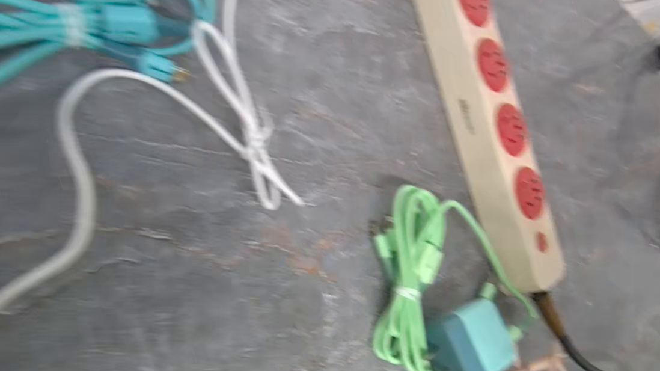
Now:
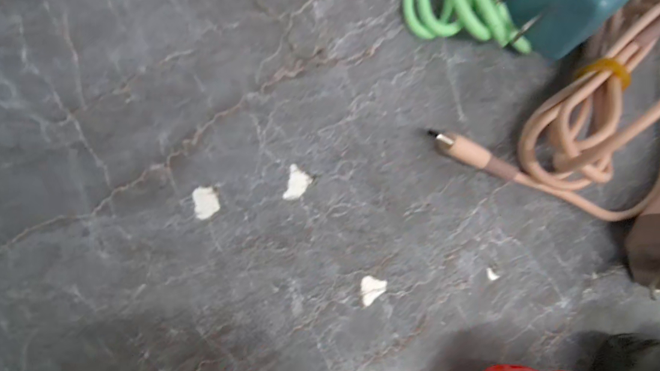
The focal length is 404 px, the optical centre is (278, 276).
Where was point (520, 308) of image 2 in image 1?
out of view
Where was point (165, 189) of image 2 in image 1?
out of view
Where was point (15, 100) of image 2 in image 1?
[150, 367]
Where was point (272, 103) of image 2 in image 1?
out of view
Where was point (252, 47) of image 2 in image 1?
[287, 350]
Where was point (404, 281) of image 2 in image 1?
out of view
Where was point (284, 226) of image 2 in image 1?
out of view
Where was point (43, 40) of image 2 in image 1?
[175, 331]
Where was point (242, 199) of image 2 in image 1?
out of view
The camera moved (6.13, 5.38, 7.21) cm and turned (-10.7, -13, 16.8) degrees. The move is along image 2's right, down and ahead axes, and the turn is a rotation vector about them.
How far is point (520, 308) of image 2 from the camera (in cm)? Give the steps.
Match in image 1: out of view, so can't triangulate
Depth ~ 14.7 cm
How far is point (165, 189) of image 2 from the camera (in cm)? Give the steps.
Match in image 1: out of view, so can't triangulate
Depth ~ 11.3 cm
